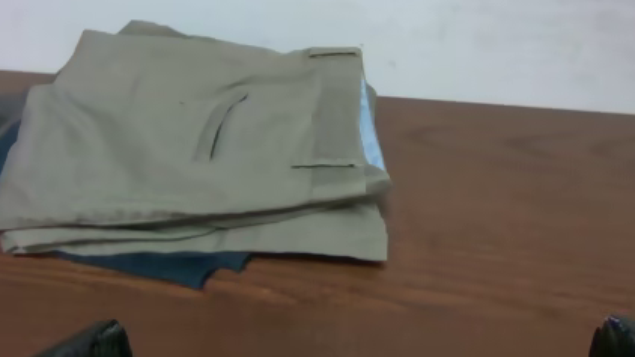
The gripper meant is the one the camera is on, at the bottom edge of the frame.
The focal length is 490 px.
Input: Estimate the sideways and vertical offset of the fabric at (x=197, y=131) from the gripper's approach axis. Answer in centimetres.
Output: You'd move 12.1 centimetres left and 6.0 centimetres down.
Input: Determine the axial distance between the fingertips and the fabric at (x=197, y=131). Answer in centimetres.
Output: 26.4 centimetres more.
